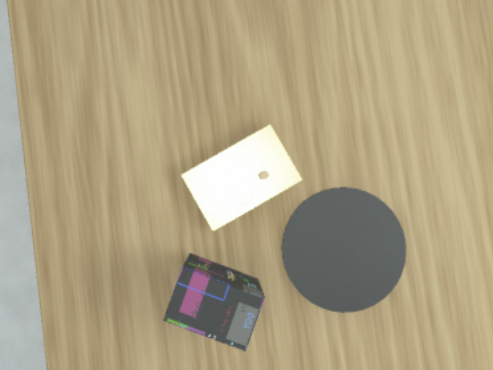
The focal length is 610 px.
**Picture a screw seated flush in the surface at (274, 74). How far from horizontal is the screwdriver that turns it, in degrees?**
90 degrees.

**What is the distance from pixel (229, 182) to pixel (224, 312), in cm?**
11 cm.

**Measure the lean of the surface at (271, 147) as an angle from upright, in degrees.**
90 degrees.

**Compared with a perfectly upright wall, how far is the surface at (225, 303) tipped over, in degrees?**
90 degrees.

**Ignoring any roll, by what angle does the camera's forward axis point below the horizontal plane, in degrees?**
88 degrees.

